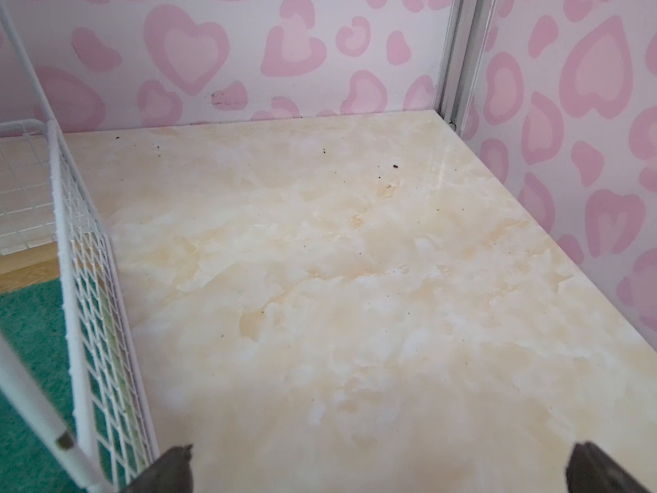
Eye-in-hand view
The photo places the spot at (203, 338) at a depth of 23.1 cm.
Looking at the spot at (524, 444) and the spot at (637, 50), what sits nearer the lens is the spot at (524, 444).
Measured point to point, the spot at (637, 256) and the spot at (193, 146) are 39.7 cm apart.
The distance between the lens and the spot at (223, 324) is 23.8 cm.
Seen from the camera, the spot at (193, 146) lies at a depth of 37.8 cm.
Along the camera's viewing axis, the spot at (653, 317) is 27.3 cm out.
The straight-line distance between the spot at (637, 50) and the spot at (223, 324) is 34.7 cm.
